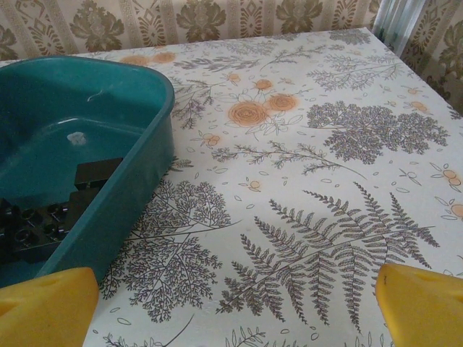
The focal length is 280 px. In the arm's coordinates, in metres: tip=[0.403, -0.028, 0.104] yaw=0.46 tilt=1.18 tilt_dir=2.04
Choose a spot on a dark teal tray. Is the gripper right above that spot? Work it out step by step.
Dark teal tray: at (58, 99)
Going straight down, the gripper lands at: (240, 342)
Error right in the image ≈ -0.164 m
Error up in the image ≈ 0.193 m
Image right, in the arm's axes = (cos(yaw), sin(yaw)) = (cos(0.46), sin(0.46)) = (0.896, 0.444)
Image up, in the arm's axes = (-sin(yaw), cos(yaw)) = (-0.444, 0.896)
Move = error right * image right + error up * image up = -0.164 * (0.896, 0.444) + 0.193 * (-0.444, 0.896) = (-0.233, 0.100) m
Target = tip + move = (0.403, -0.028) + (-0.233, 0.100) = (0.170, 0.072) m
Length of the move = sqrt((-0.233)^2 + 0.100^2) = 0.254 m
Lined up (within 0.02 m)? 0.254 >= 0.02, so no
